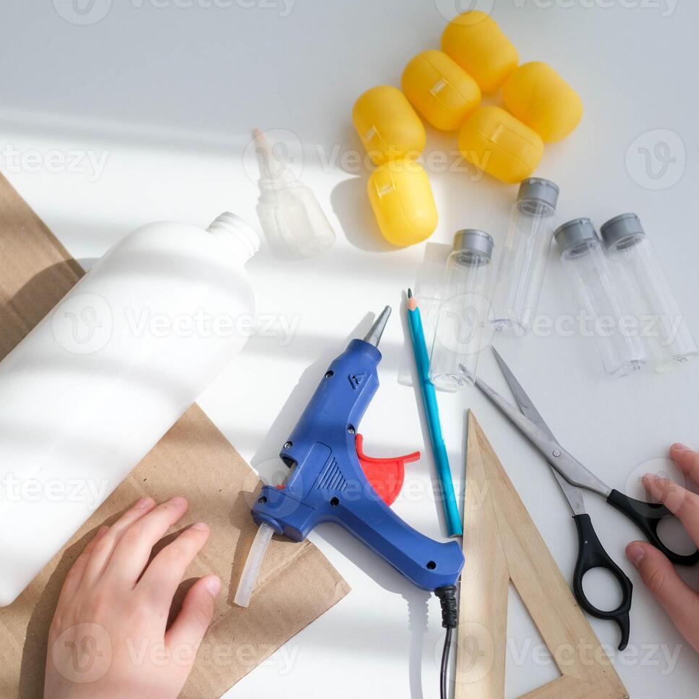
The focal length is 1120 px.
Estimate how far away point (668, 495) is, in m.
0.664
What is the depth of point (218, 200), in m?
0.715
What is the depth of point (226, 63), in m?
0.753
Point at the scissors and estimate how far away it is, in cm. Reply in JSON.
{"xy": [576, 498], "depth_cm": 66.3}
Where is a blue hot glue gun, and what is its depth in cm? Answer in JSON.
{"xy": [349, 482], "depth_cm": 64.3}
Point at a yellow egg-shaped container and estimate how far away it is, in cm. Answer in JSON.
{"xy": [500, 144], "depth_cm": 70.4}
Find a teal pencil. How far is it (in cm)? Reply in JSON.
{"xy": [433, 417], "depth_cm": 67.2}
